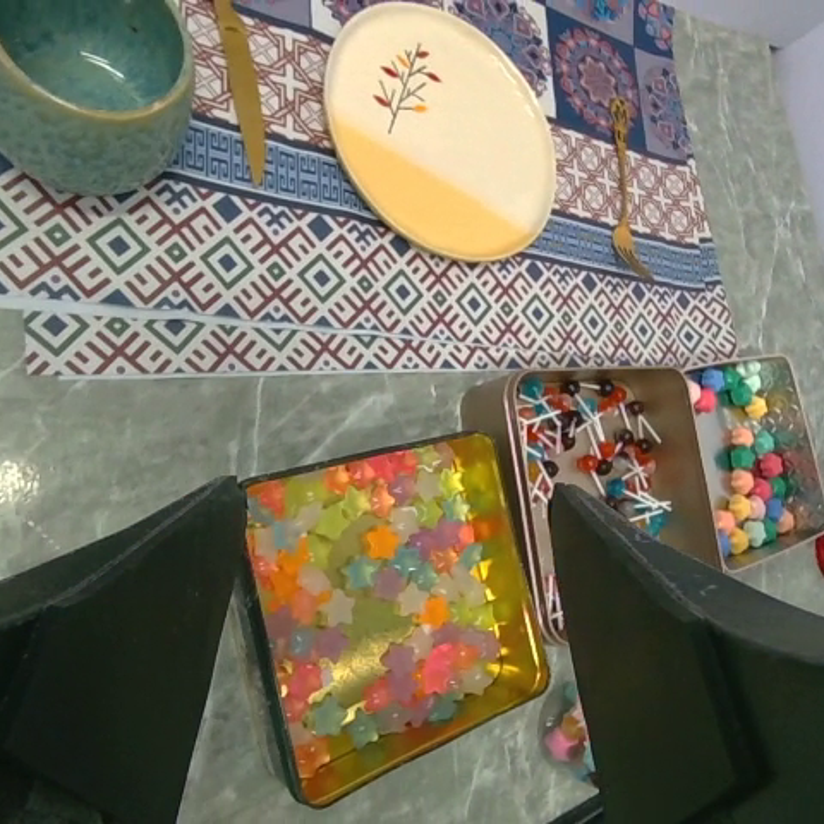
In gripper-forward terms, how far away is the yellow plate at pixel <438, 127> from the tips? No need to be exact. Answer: Looks like 41 cm.
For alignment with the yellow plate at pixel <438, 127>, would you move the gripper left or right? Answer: Right, I think.
